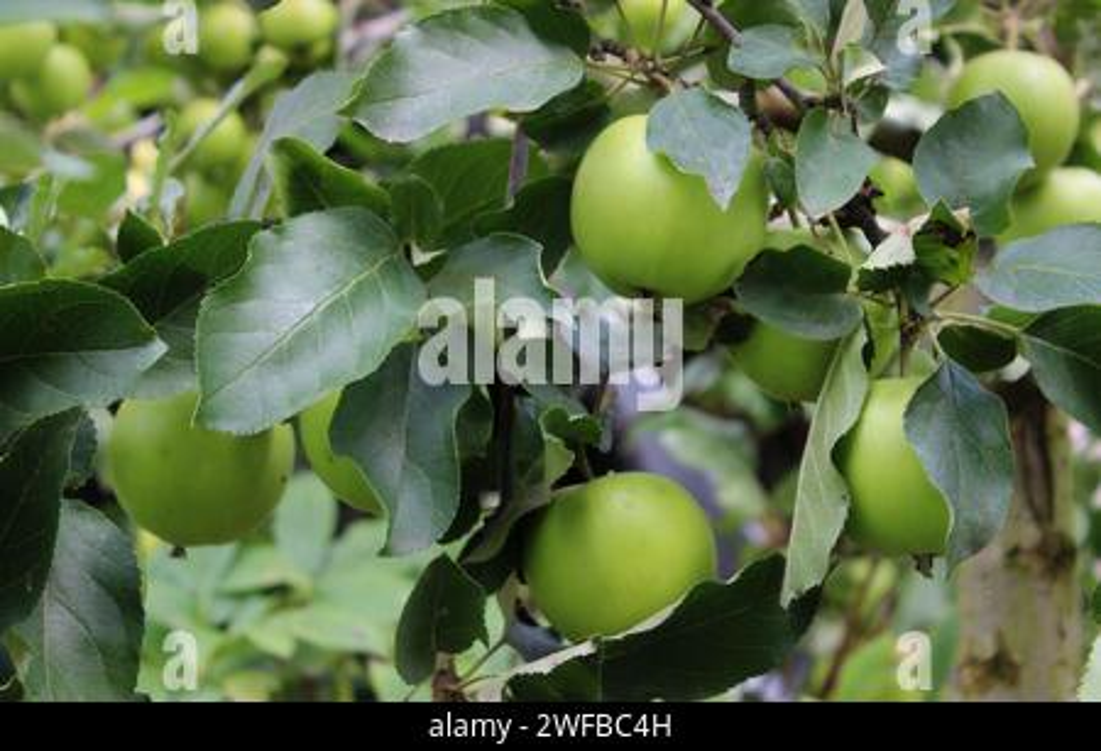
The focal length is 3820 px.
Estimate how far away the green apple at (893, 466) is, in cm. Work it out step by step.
Opposite edges: (876, 379), (906, 556)
True size ≈ 5.5 cm
Size in the image = sqrt((906 - 876)^2 + (556 - 379)^2) = 180 px
Distance from the camera = focal length * true size / size in the image = 3820 * 5.5 / 180 = 116.7 cm
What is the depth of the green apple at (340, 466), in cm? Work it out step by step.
Opposite edges: (332, 392), (376, 515)
True size ≈ 4.2 cm
Size in the image = sqrt((376 - 332)^2 + (515 - 392)^2) = 131 px
Distance from the camera = focal length * true size / size in the image = 3820 * 4.2 / 131 = 122.5 cm
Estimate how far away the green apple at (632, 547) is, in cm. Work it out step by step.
Opposite edges: (523, 558), (717, 558)
True size ≈ 6.1 cm
Size in the image = 717 - 523 = 194 px
Distance from the camera = focal length * true size / size in the image = 3820 * 6.1 / 194 = 120.1 cm
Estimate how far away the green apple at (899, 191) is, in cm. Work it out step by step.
Opposite edges: (884, 156), (904, 218)
True size ≈ 2.7 cm
Size in the image = sqrt((904 - 884)^2 + (218 - 156)^2) = 65 px
Distance from the camera = focal length * true size / size in the image = 3820 * 2.7 / 65 = 158.7 cm
